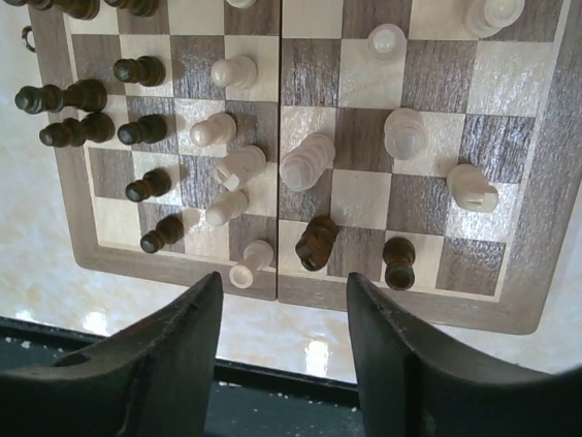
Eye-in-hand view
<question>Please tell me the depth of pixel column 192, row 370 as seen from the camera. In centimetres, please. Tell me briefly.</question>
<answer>Pixel column 192, row 370 is at a depth of 9.7 cm.</answer>
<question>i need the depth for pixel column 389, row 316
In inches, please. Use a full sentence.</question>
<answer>In camera coordinates, pixel column 389, row 316 has a depth of 3.9 in.</answer>
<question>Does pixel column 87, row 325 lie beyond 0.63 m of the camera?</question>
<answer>No.</answer>
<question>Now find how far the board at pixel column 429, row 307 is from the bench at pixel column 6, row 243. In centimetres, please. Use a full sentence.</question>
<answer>The bench at pixel column 6, row 243 and the board at pixel column 429, row 307 sit about 31.9 cm from each other.</answer>
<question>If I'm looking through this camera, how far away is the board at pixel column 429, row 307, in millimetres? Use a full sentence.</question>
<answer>From the viewpoint of this photo, the board at pixel column 429, row 307 is 222 mm away.</answer>
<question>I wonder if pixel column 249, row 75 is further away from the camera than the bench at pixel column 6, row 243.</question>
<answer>No.</answer>
